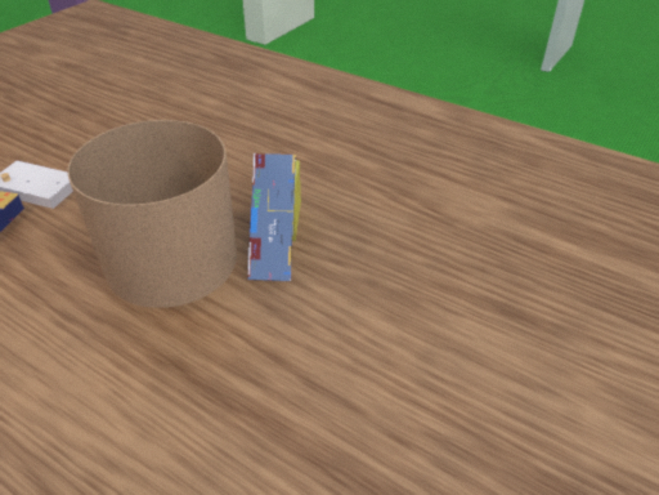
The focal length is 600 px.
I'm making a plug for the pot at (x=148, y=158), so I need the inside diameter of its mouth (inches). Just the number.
6.3

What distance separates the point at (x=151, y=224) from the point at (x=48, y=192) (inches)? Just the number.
11.8

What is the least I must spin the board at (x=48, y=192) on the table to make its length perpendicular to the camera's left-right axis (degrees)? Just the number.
71

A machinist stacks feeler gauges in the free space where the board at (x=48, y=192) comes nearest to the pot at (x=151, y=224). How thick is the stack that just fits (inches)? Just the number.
5.1

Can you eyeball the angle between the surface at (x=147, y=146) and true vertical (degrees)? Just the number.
1

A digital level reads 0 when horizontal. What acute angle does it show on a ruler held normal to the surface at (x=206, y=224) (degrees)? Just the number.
1

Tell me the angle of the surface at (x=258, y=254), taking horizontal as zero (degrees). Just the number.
43

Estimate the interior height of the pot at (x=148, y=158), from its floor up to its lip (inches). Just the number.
5.5

